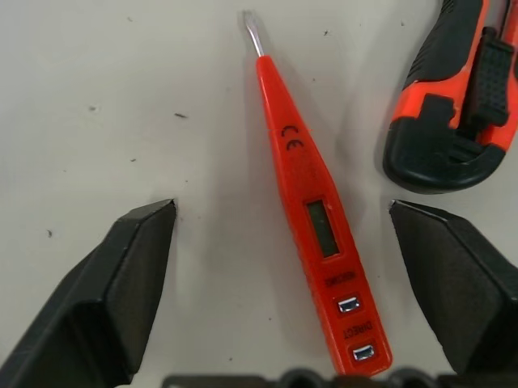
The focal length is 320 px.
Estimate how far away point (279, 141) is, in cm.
10.0
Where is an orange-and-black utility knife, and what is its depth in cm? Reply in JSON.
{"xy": [454, 125], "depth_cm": 9.7}
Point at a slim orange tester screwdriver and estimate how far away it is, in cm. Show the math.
Location: (341, 291)
Edge pixels: (283, 201), (333, 184)
Span in pixels = sqrt((333 - 283)^2 + (201 - 184)^2) = 53 px
Real span: about 1.6 cm
Distance from the camera = focal length * real span / span in pixels = 320 * 1.6 / 53 = 9.7 cm
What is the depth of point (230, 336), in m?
0.099
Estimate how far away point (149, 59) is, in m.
0.105
